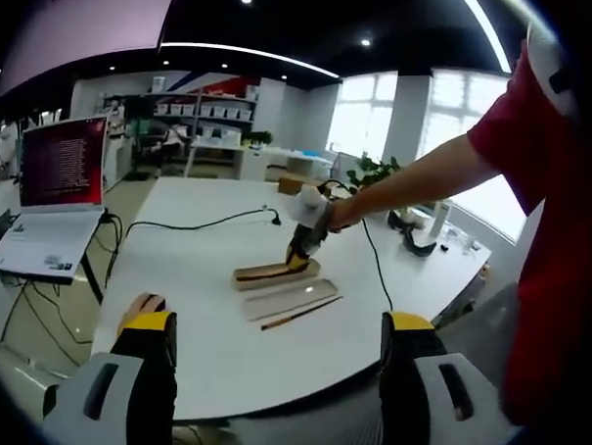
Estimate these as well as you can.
The distance between the lens and point 362,243 is 79.0 centimetres.
The depth of point 441,181 is 27.9 centimetres.
Relative to the camera, point 277,103 sits at a depth of 530.6 centimetres.
The camera is separated from point 432,321 by 43.7 centimetres.
Point 255,159 is at a depth of 311.0 centimetres.
